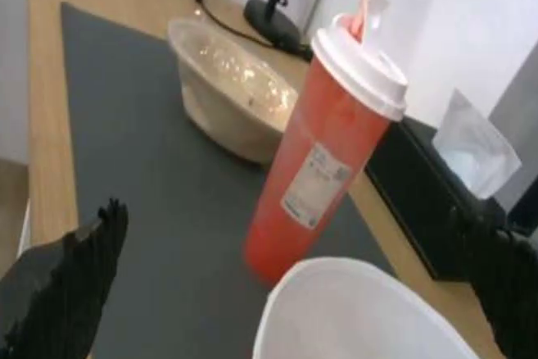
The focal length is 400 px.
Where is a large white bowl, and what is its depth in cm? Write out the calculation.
Position in the image: (210, 56)
Edge pixels: (196, 124), (248, 52)
Span in pixels = √((248 − 196)² + (124 − 52)²) = 89 px
Real span ≈ 12.6 cm
Depth = focal length × real span ÷ span in pixels = 400 × 12.6 ÷ 89 = 56.6 cm
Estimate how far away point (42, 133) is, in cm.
39.0
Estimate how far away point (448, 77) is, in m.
0.753
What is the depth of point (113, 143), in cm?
42.8
